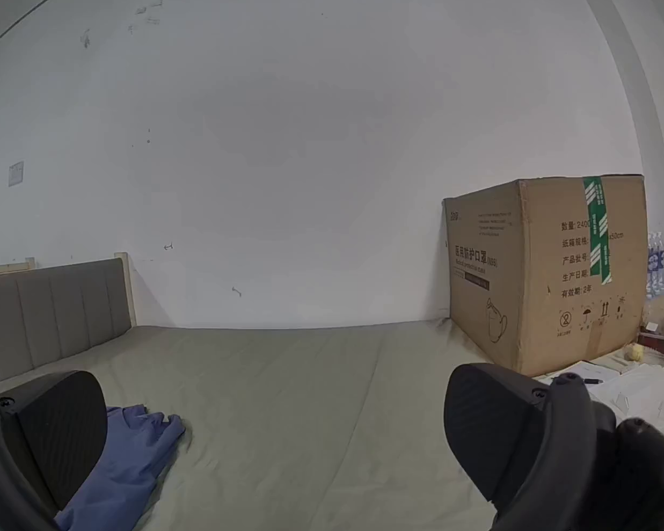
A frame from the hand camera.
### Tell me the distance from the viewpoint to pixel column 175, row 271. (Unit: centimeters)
Around 130.6 centimeters

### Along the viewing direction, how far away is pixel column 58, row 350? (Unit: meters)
Around 0.801 meters

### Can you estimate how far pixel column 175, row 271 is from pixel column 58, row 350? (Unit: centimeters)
Around 65.1 centimeters

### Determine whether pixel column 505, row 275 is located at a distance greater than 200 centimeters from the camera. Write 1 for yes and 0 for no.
0

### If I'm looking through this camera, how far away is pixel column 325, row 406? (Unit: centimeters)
Around 68.4 centimeters

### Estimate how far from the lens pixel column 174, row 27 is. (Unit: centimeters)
Around 114.2 centimeters

